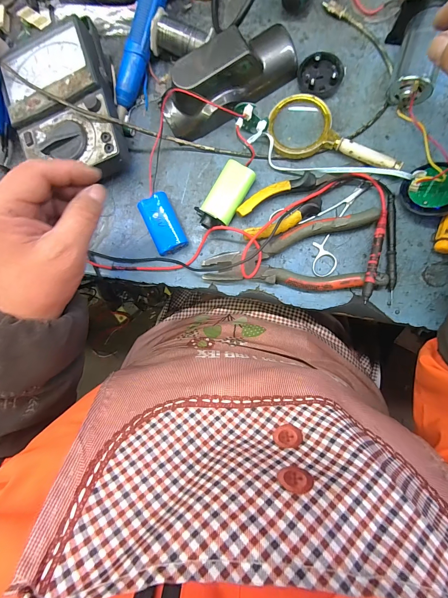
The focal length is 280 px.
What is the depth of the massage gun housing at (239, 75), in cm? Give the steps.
Opposite edges: (164, 116), (290, 35)
Physical size parallel to the image plane ≈ 16.1 cm
Size in the image = √((290 - 164)² + (116 - 35)²) = 150 px
Depth = focal length × physical size / size in the image = 280 × 16.1 / 150 = 30.1 cm
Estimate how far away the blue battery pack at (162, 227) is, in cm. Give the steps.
Opposite edges: (150, 196), (175, 251)
Physical size parallel to the image plane ≈ 7.0 cm
Size in the image = √((175 - 150)² + (251 - 196)²) = 60 px
Depth = focal length × physical size / size in the image = 280 × 7.0 / 60 = 32.7 cm
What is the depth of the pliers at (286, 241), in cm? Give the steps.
Opposite edges: (202, 276), (379, 211)
Physical size parallel to the image plane ≈ 20.4 cm
Size in the image = √((379 - 202)² + (276 - 211)²) = 189 px
Depth = focal length × physical size / size in the image = 280 × 20.4 / 189 = 30.2 cm
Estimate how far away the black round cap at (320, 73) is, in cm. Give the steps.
Opposite edges: (322, 51), (322, 99)
Physical size parallel to the image plane ≈ 5.3 cm
Size in the image = 99 - 51 = 48 px
Depth = focal length × physical size / size in the image = 280 × 5.3 / 48 = 30.9 cm
